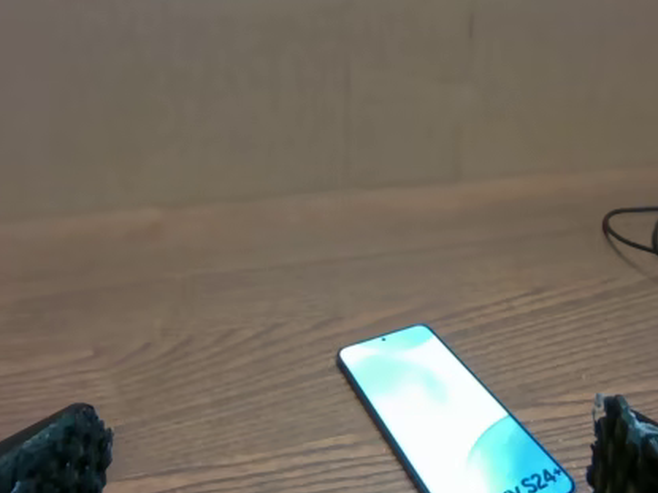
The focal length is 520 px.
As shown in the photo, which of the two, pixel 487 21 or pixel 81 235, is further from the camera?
pixel 487 21

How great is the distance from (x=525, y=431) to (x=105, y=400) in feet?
0.864

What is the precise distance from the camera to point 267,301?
433 mm

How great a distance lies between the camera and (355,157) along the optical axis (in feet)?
2.076

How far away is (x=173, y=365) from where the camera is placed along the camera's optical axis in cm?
36.9

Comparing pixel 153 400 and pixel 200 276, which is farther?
pixel 200 276

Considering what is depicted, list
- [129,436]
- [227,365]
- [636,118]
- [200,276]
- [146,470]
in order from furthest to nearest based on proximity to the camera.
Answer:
[636,118] > [200,276] > [227,365] > [129,436] > [146,470]

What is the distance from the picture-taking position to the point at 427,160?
0.653 metres

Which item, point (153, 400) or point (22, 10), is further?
point (22, 10)

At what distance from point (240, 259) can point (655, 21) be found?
592 mm

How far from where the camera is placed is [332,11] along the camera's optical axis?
0.554 metres

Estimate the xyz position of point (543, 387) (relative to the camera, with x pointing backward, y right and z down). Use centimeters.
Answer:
(-33.8, 14.4, 9.5)

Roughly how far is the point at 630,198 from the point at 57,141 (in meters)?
0.657

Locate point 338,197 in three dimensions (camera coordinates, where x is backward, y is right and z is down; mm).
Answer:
(-623, 12, -59)

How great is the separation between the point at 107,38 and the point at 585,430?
0.543 metres

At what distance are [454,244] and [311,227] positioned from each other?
0.151 meters

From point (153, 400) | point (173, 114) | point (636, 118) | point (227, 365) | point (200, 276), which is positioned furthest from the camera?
point (636, 118)

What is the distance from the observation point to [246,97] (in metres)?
0.577

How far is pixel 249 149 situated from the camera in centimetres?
60.4

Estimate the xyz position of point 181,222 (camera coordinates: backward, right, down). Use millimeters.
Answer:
(-569, -159, -26)

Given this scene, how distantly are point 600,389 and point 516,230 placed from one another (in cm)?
23.3

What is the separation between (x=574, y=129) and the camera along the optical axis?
0.672 m

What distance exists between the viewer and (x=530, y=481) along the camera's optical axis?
0.266 m
